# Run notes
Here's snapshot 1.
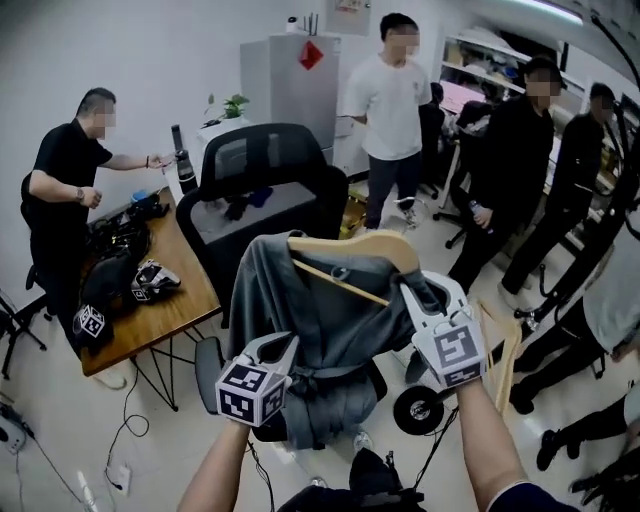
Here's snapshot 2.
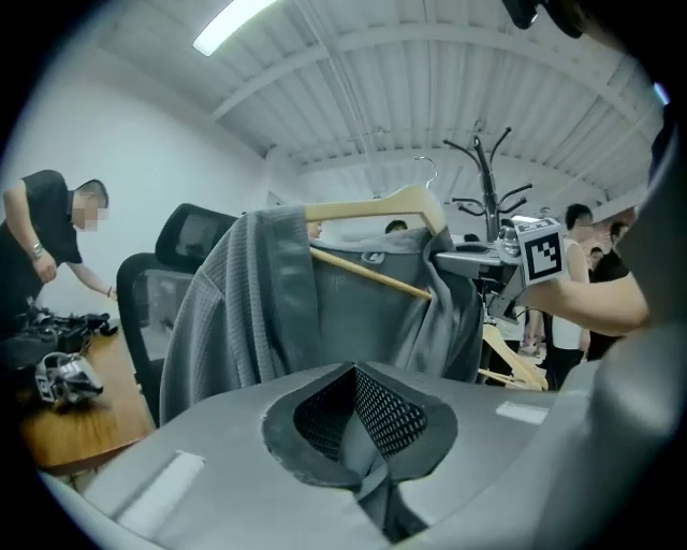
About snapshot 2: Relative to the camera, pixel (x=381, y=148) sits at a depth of 5.7 ft.
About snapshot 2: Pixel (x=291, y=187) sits 7.0 ft from the camera.
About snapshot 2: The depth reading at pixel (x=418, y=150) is 5.4 ft.
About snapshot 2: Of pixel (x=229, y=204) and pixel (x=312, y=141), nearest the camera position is pixel (x=229, y=204).
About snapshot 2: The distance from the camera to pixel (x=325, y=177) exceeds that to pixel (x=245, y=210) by 2.9 ft.
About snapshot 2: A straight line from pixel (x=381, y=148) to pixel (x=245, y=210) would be 6.1 ft long.
